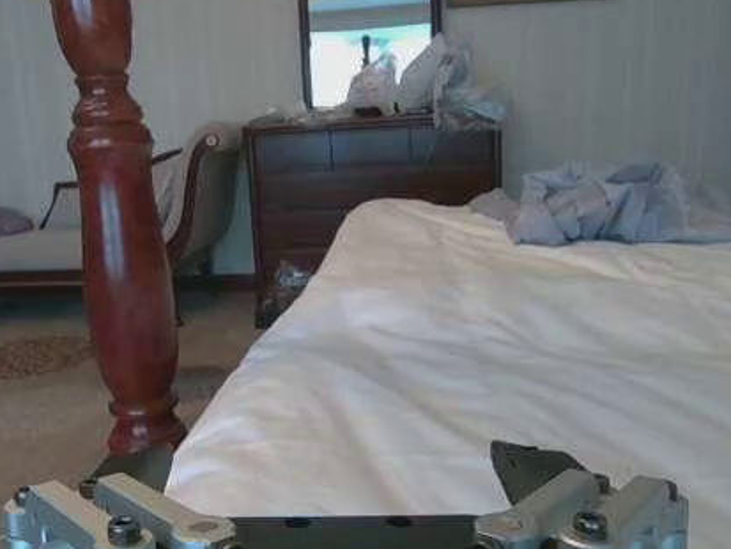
- Which of point [577, 195] and point [477, 146] is at the front, depth-wise?
- point [577, 195]
- Is point [174, 92] or point [287, 372] the nearer one?
- point [287, 372]
- From where the camera is, is point [268, 445] the more distant one compared to point [34, 22]? Reply YES or NO.
- NO
- Where along the depth axis is point [211, 326], counting from the camera in feet?
- roughly 10.1ft
